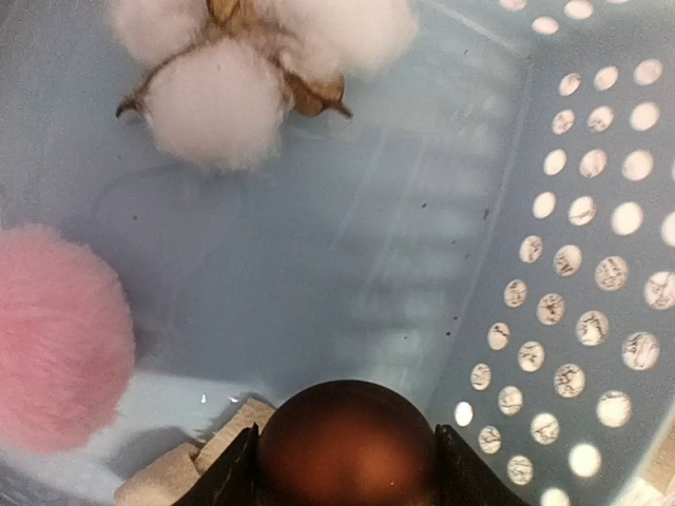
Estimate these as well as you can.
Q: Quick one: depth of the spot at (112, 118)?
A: 8.4 cm
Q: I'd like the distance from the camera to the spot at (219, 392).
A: 10.9 cm
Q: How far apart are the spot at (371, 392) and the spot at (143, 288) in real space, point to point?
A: 7.3 cm
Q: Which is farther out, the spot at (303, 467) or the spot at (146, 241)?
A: The spot at (146, 241)
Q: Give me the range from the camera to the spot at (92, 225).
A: 8.9 cm
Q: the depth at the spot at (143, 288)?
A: 9.7 cm
